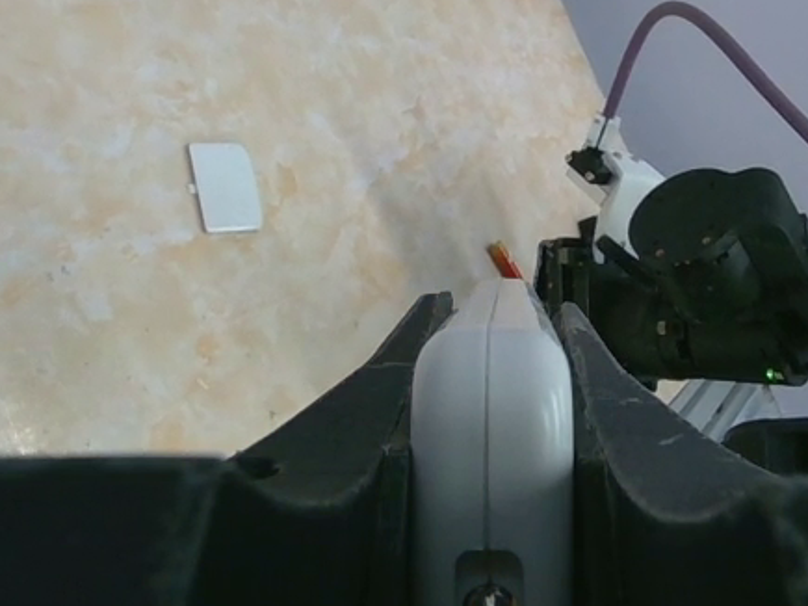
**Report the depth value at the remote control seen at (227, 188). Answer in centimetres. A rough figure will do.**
42 cm

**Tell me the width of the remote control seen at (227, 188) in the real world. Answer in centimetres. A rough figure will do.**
4 cm

